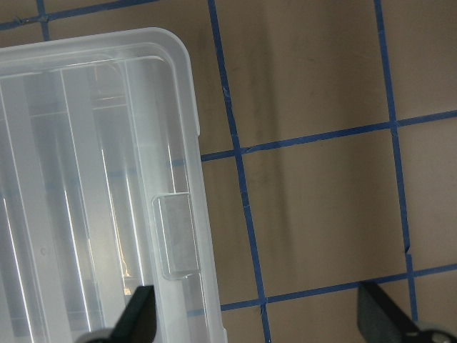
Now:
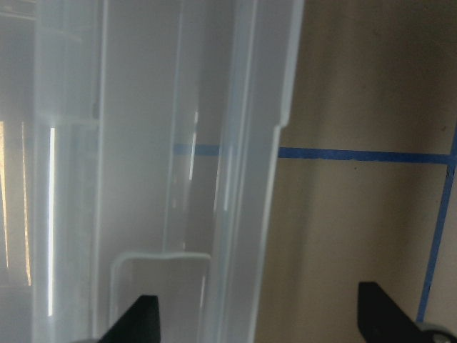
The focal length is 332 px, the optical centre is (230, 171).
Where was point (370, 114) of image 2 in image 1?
[321, 108]
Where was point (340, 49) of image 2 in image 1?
[289, 74]
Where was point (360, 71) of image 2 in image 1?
[307, 83]
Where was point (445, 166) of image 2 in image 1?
[388, 129]
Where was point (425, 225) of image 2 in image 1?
[387, 174]
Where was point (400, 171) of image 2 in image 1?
[355, 140]
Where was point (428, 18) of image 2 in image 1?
[343, 39]
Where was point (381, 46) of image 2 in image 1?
[316, 65]
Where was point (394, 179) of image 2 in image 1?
[352, 147]
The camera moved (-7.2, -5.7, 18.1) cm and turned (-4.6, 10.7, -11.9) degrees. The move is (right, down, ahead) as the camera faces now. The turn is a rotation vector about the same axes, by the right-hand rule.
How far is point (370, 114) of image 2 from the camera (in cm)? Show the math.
Match in image 1: (321, 108)
Lens distortion: small
Without the rotation = (321, 108) rotated by (4.6, -10.7, 11.9) degrees = (272, 96)
Parallax in x = 272 - 370 = -98 px
Pixels from centre = 272 - 230 = 42 px
Depth = (focal length * move right - pixels from centre * move ahead) / parallax = (332 * (-7.2) - 42 * 18.1) / (-98) = (-2390.4 - 760.2) / (-98) = -3150.6 / (-98) = 32.1 cm
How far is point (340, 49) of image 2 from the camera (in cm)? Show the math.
Match in image 1: (289, 74)
Lens distortion: small
Without the rotation = (289, 74) rotated by (4.6, -10.7, 11.9) degrees = (249, 55)
Parallax in x = 249 - 340 = -91 px
Pixels from centre = 249 - 230 = 19 px
Depth = (focal length * move right - pixels from centre * move ahead) / parallax = (332 * (-7.2) - 19 * 18.1) / (-91) = (-2390.4 - 343.9) / (-91) = -2734.3 / (-91) = 30.0 cm
